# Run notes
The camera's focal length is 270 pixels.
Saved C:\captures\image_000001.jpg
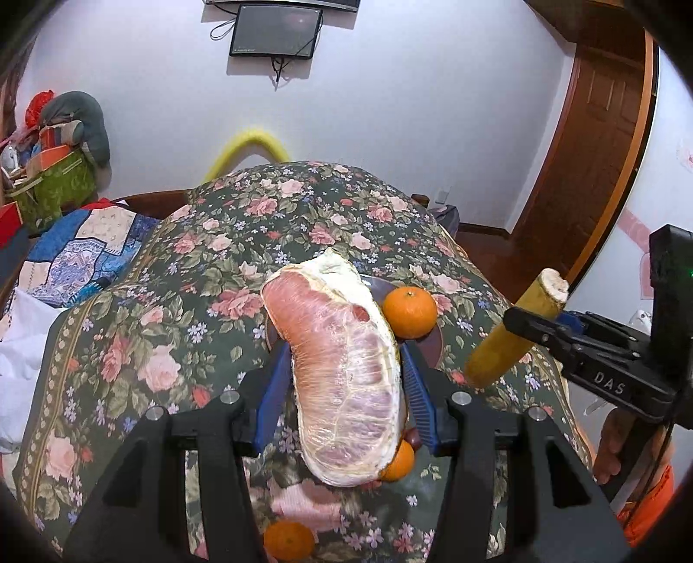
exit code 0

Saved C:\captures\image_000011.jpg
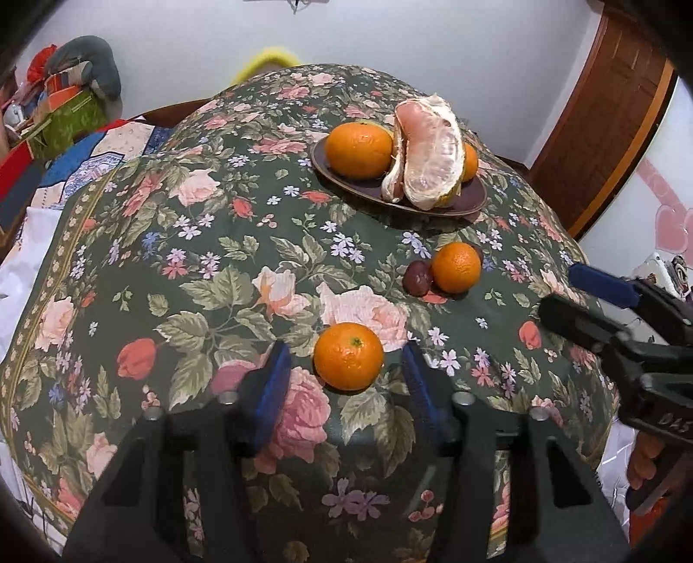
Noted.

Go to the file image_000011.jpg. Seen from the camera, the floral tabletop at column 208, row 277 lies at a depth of 14.1 centimeters.
